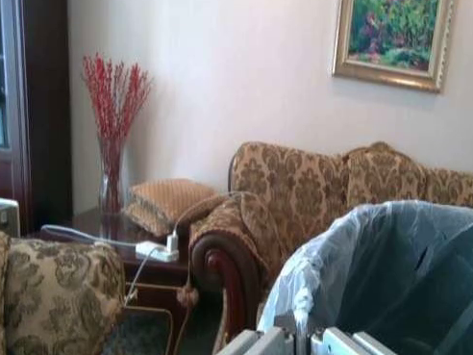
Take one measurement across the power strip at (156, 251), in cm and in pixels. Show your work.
True size: about 21.8 cm
Edge pixels: (136, 245), (177, 258)
Size in the image = sqrt((177 - 136)^2 + (258 - 245)^2) = 43 px
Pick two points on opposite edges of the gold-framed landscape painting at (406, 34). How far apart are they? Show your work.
True size: about 81.7 cm
Edge pixels: (337, 28), (448, 39)
Size in the image = sqrt((448 - 337)^2 + (39 - 28)^2) = 112 px
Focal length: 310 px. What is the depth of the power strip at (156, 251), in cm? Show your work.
Distance from the camera = focal length * true size / size in the image = 310 * 21.8 / 43 = 157.2 cm
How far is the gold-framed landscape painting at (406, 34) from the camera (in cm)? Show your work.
Distance from the camera = focal length * true size / size in the image = 310 * 81.7 / 112 = 226.1 cm
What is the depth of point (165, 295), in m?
1.51
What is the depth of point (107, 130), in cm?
199.9
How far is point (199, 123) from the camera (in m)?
2.24
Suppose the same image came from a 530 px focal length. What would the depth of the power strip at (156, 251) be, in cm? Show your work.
Distance from the camera = focal length * true size / size in the image = 530 * 21.8 / 43 = 268.7 cm
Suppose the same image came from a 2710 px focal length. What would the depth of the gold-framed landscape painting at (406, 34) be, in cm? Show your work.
Distance from the camera = focal length * true size / size in the image = 2710 * 81.7 / 112 = 1976.8 cm
